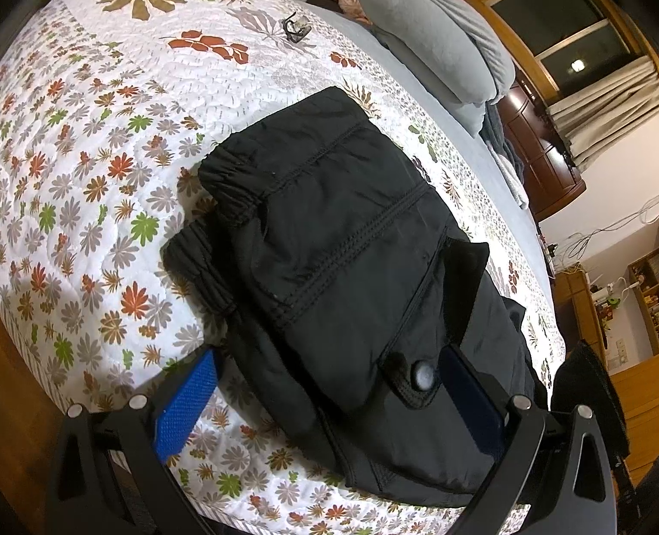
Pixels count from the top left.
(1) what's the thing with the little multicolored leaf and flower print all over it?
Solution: a quilt or bedspread
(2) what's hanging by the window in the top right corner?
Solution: that's a beige curtain.
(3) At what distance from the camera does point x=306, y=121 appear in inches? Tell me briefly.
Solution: Roughly 5 inches from the viewpoint.
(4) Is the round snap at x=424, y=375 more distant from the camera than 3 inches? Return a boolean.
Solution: True
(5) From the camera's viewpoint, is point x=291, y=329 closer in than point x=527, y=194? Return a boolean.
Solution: True
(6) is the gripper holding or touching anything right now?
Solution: it looks like its right jaw is up against the black garment, but i can't tell if it's gripping it.
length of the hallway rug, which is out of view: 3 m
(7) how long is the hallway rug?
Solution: 3 m
